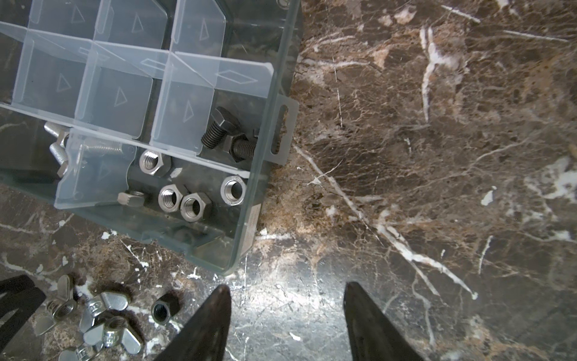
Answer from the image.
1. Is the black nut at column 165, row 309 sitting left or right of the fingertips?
left
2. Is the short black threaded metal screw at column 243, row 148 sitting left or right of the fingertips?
left
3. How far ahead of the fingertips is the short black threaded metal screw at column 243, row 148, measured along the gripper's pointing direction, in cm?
about 9.2 centimeters
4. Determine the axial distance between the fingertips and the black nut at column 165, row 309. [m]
about 0.061 meters
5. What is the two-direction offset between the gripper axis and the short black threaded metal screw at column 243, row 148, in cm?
3.4 centimeters to the left and 3.5 centimeters up
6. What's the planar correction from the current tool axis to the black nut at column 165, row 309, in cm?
11.8 centimeters to the left and 10.6 centimeters down
